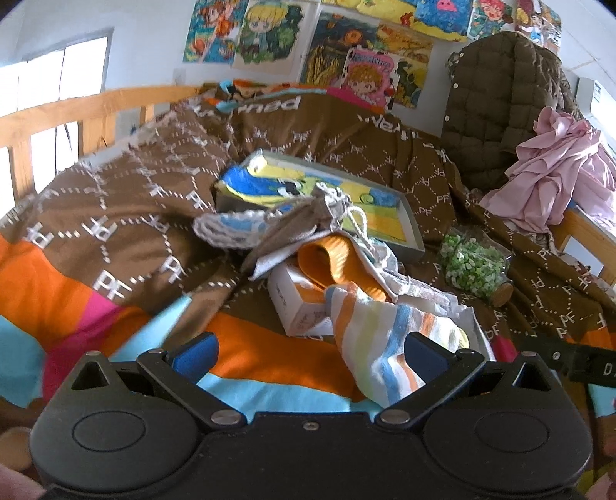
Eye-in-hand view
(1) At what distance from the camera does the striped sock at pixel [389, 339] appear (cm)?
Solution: about 21.7 centimetres
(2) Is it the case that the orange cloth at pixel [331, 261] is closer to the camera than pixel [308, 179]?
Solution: yes
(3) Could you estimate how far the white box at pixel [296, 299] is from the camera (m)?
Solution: about 0.264 metres
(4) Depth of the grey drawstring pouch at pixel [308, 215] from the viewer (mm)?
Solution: about 273 millimetres
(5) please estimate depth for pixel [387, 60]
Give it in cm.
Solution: about 98.3 centimetres
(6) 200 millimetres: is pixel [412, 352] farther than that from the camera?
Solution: no
